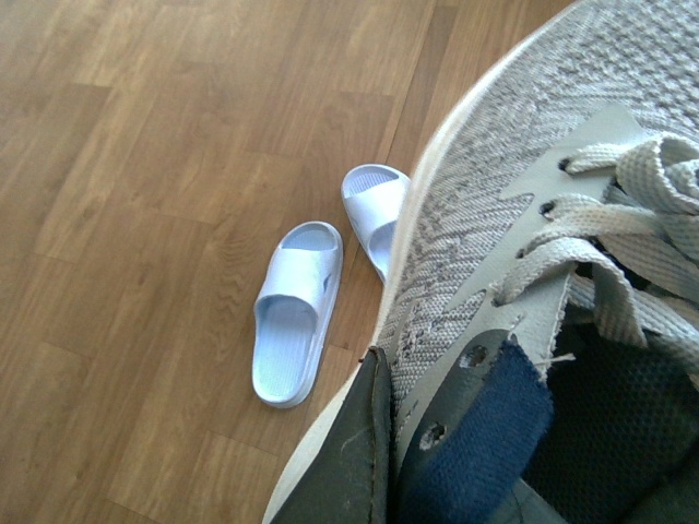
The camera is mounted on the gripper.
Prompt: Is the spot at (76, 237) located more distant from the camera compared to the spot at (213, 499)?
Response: Yes

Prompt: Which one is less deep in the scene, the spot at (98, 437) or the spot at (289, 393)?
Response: The spot at (289, 393)

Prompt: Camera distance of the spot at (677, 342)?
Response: About 8.0 cm

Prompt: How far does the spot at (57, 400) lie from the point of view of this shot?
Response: About 64.9 cm

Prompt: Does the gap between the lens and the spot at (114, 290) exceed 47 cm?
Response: Yes

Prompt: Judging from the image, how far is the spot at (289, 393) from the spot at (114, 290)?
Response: About 35.2 cm

